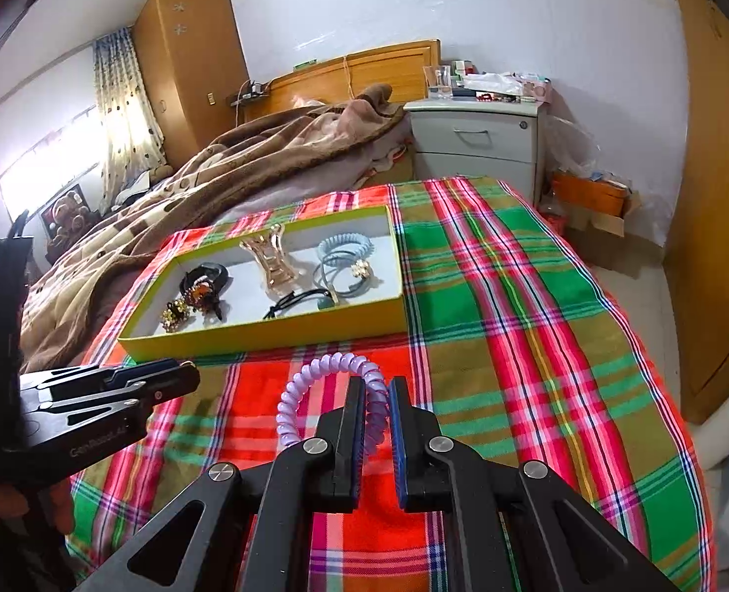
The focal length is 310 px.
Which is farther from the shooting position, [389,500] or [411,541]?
[389,500]

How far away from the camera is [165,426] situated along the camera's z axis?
18.2 cm

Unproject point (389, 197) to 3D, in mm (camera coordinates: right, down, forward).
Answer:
(32, -131, 392)

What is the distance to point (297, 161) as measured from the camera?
0.674 meters

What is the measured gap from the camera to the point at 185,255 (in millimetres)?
338

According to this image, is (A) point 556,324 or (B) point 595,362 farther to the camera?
(A) point 556,324

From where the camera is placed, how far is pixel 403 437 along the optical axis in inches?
3.11

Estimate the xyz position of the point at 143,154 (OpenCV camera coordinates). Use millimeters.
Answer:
(-1854, -1207, 1853)

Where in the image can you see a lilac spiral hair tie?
(326,360)

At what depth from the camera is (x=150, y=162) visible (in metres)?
1.924

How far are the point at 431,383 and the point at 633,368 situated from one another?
14.5cm

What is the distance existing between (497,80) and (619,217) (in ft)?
2.066

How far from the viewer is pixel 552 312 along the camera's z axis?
0.643 feet

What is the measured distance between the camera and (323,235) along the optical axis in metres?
0.322

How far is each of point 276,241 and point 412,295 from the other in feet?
0.424

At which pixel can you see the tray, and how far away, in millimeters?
(257, 335), 213 millimeters

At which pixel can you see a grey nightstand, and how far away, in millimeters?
(475, 135), 742 millimeters

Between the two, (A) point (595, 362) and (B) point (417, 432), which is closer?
(B) point (417, 432)

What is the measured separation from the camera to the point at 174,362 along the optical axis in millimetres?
186
